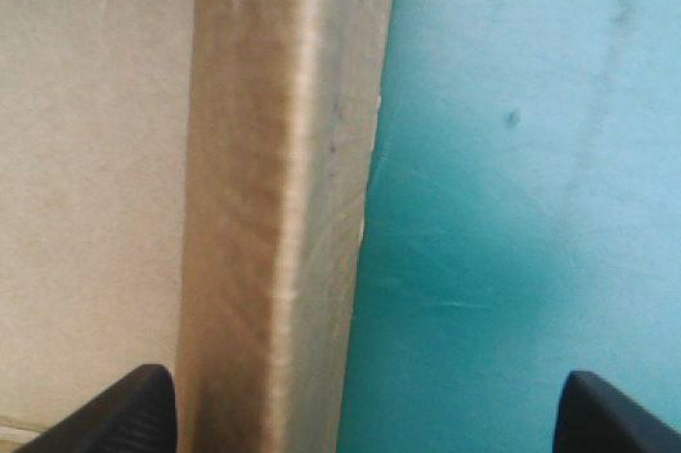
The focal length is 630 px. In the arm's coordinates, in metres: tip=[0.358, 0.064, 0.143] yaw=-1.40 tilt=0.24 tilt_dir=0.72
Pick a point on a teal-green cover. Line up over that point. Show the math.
Teal-green cover: pixel (570, 203)
Spot straight below the gripper: (390, 321)
Gap right in the picture: about 0.048 m
Gap up in the picture: about 0.036 m
Picture right, in the arm's axes = (cos(yaw), sin(yaw)) = (cos(-1.40), sin(-1.40)) = (0.170, -0.985)
Picture up, in the arm's axes = (-sin(yaw), cos(yaw)) = (0.985, 0.170)
Move = gap right * picture right + gap up * picture up = 0.048 * (0.170, -0.985) + 0.036 * (0.985, 0.170) = (0.044, -0.041) m
Goal = tip + move = (0.358, 0.064) + (0.044, -0.041) = (0.402, 0.023) m
Length of the move = sqrt(0.044^2 + (-0.041)^2) = 0.060 m
Lined up before the move (within 0.02 m)? 0.060 >= 0.02, so no
